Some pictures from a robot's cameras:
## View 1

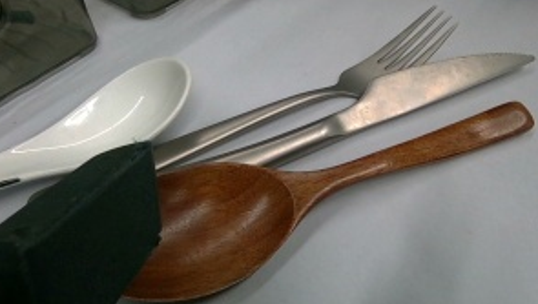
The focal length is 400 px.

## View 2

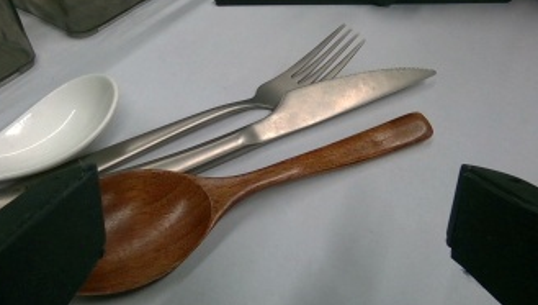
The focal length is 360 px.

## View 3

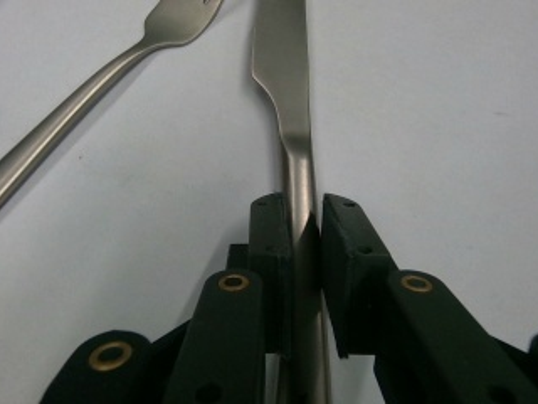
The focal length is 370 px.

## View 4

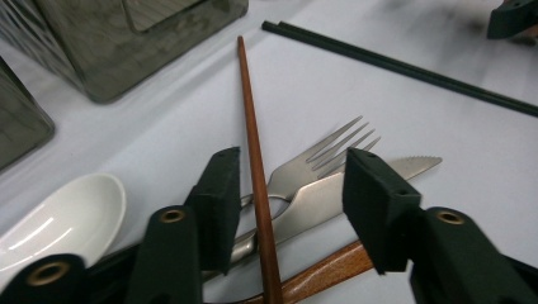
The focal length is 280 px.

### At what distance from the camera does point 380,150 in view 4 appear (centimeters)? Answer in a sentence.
The depth of point 380,150 in view 4 is 17.5 centimetres.

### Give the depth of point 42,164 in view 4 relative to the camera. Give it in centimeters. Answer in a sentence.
The depth of point 42,164 in view 4 is 14.0 centimetres.

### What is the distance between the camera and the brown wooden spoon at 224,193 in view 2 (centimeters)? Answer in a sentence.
The depth of the brown wooden spoon at 224,193 in view 2 is 13.6 centimetres.

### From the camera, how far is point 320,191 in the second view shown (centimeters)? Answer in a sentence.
The camera depth at point 320,191 in the second view shown is 15.7 centimetres.

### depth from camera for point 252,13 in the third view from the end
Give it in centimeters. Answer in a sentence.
In camera coordinates, point 252,13 in the third view from the end has a depth of 24.1 centimetres.

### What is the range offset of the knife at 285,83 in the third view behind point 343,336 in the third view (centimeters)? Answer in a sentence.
Taking point 343,336 in the third view as the reference, the knife at 285,83 in the third view is farther away by 4.4 centimetres.

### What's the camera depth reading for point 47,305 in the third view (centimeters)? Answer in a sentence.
Judging by eye, point 47,305 in the third view is 10.4 centimetres from the camera.

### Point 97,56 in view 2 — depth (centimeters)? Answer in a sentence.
Point 97,56 in view 2 sits 19.2 centimetres from the camera.

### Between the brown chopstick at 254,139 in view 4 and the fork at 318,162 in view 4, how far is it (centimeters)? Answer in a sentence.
The vector from the fork at 318,162 in view 4 to the brown chopstick at 254,139 in view 4 has a length of 3.9 centimetres.

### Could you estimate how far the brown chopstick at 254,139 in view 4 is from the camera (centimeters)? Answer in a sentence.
Measured from the camera, the brown chopstick at 254,139 in view 4 is 15.8 centimetres away.

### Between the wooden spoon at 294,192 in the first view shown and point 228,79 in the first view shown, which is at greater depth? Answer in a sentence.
Depth comparison of the wooden spoon at 294,192 in the first view shown and point 228,79 in the first view shown: the farther is point 228,79 in the first view shown.

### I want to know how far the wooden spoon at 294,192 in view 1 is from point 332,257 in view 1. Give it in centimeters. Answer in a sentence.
Measured in 3D, the distance from the wooden spoon at 294,192 in view 1 to point 332,257 in view 1 is 2.6 centimetres.

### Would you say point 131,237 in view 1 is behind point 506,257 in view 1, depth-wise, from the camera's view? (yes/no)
no

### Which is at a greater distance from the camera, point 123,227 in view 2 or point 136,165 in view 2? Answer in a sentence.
Of point 123,227 in view 2 and point 136,165 in view 2, the one with the larger depth is point 136,165 in view 2.

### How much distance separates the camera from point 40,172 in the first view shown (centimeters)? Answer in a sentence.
Judging by eye, point 40,172 in the first view shown is 14.2 centimetres from the camera.

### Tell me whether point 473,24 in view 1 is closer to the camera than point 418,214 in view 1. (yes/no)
no

